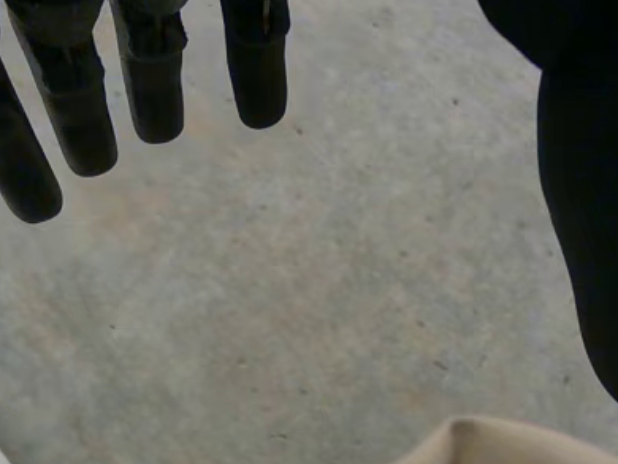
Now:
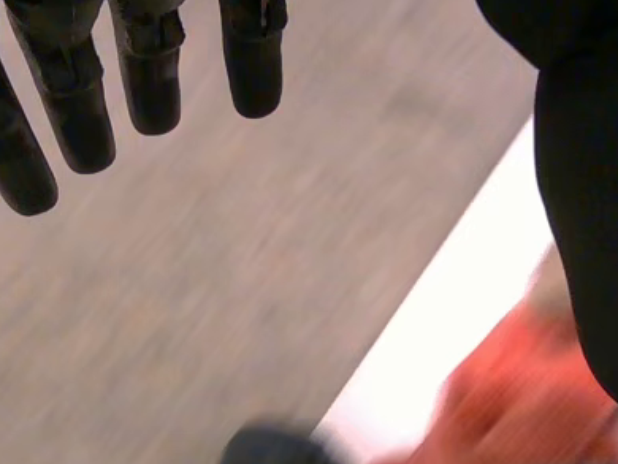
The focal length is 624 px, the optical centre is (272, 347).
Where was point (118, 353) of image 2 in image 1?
[372, 379]
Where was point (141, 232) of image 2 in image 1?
[440, 248]
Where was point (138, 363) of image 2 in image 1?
[393, 397]
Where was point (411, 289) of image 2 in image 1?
out of view
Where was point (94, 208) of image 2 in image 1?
[395, 208]
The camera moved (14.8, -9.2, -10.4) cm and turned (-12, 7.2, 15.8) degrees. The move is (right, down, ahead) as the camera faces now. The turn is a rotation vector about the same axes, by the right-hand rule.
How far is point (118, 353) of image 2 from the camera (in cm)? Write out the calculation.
Match in image 1: (372, 379)
Lens distortion: small
With the camera's turn undone = (372, 379) rotated by (12, -7.2, -15.8) degrees = (281, 231)
Disparity in x = 281 - 118 = 163 px
Pixels from centre = 281 - 272 = 9 px
Depth = (focal length * move right - pixels from centre * move ahead) / disparity = (624 * 14.8 - 9 * (-10.4)) / 163 = (9235.2 - (-93.6)) / 163 = 9328.8 / 163 = 57.2 cm
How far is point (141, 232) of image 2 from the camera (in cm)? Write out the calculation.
Match in image 1: (440, 248)
Lens distortion: small
With the camera's turn undone = (440, 248) rotated by (12, -7.2, -15.8) degrees = (314, 79)
Disparity in x = 314 - 141 = 173 px
Pixels from centre = 314 - 272 = 42 px
Depth = (focal length * move right - pixels from centre * move ahead) / disparity = (624 * 14.8 - 42 * (-10.4)) / 173 = (9235.2 - (-436.8)) / 173 = 9672 / 173 = 55.9 cm
